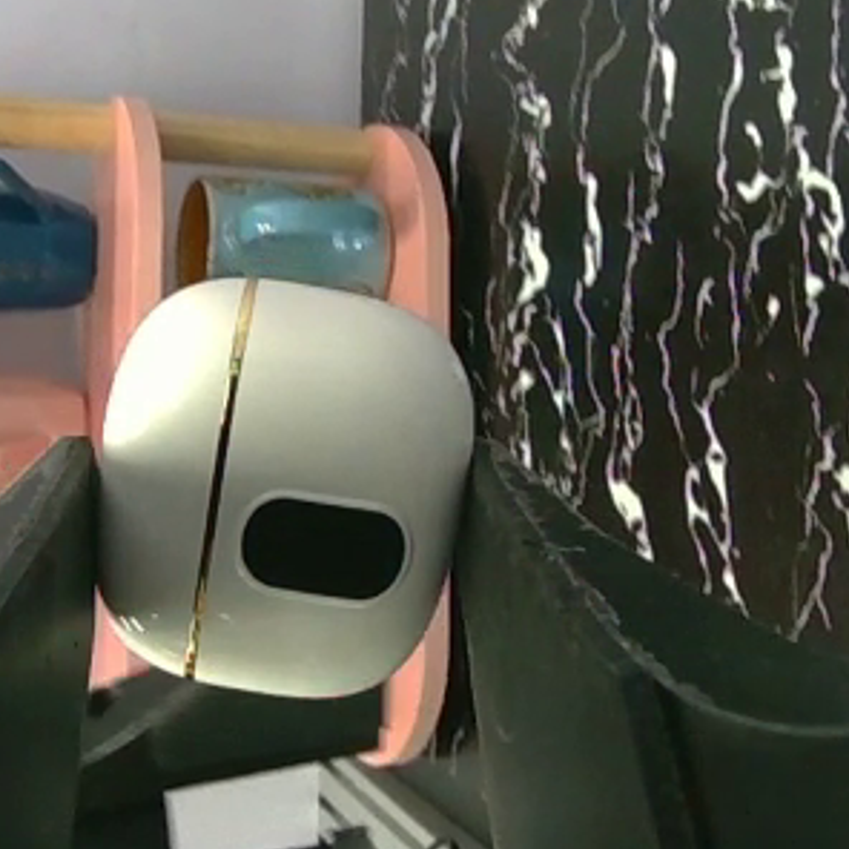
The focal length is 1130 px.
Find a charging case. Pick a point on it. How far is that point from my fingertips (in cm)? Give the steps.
Where the fingertips would meet: at (284, 468), depth ≈ 14.9 cm
Charging case: at (288, 526), depth ≈ 12.9 cm
Forward = object depth - fingertip depth = 12.9 - 14.9 = -2.0 cm
Right of the fingertips ≈ 0.1 cm
Down from the fingertips ≈ 0.4 cm
Distance = sqrt(forward^2 + right^2 + down^2) = sqrt((-2.0)^2 + 0.1^2 + 0.4^2) = 2.0 cm
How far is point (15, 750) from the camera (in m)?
0.090
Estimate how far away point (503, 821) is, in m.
0.113
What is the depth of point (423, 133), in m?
0.713
